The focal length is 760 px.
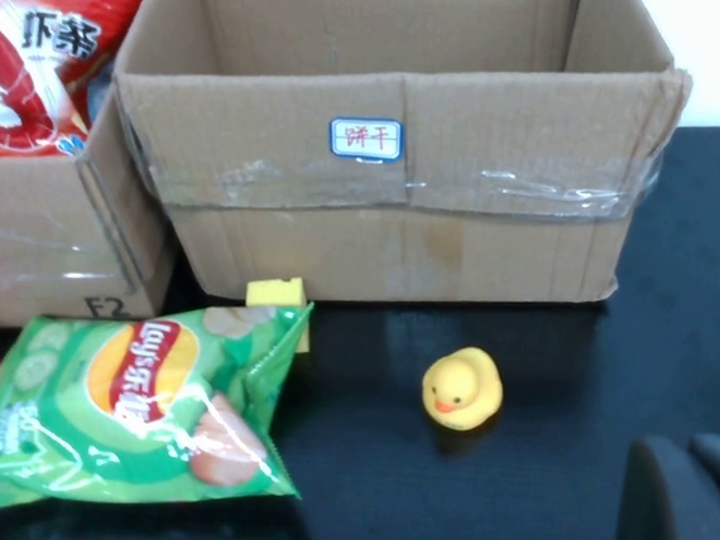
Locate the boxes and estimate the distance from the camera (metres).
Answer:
[390,239], 0.475 metres

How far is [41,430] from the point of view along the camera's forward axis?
1.375ft

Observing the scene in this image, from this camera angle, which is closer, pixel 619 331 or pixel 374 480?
pixel 374 480

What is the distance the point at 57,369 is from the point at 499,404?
26.1 centimetres

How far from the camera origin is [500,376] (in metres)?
0.48

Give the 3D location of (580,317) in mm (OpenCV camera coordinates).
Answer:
(148, 32, 511)

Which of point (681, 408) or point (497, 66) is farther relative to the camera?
point (497, 66)

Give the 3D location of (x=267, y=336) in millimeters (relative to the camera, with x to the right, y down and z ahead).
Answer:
(-54, 39, 448)

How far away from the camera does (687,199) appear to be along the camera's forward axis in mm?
579

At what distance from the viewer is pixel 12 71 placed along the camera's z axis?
512mm

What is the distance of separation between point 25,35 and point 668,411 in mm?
470

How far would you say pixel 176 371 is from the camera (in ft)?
1.36

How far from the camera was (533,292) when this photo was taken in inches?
20.04

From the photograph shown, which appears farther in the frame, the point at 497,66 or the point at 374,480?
the point at 497,66

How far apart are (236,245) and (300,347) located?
0.08 meters

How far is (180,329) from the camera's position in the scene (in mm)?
438

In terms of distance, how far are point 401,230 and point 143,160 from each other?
0.15m

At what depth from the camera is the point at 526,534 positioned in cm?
41.5
